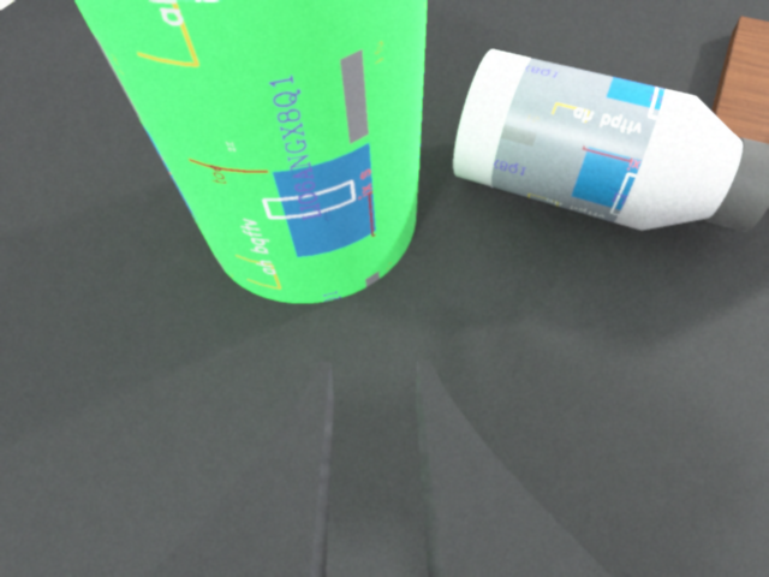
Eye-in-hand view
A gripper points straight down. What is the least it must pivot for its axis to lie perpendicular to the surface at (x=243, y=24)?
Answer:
89 degrees
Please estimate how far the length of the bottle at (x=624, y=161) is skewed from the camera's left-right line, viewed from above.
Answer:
24 degrees
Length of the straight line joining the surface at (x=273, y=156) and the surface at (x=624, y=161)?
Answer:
11.6 cm
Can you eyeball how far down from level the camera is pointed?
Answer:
58 degrees
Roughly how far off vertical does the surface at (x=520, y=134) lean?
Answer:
37 degrees
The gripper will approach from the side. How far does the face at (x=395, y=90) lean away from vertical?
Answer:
1 degree
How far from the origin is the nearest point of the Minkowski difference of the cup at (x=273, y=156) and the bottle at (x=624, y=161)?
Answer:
1.4 cm
